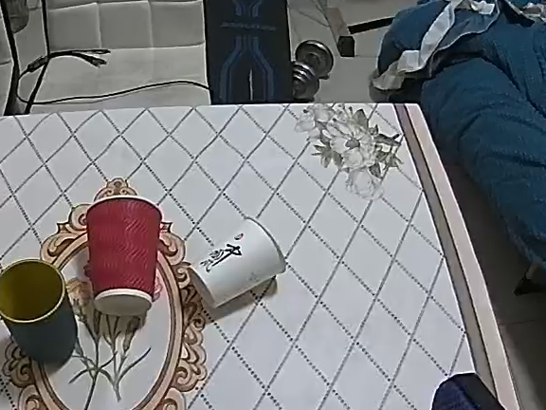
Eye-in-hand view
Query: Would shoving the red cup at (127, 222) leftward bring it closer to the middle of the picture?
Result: No
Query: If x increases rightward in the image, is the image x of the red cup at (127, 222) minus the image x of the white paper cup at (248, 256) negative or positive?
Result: Negative
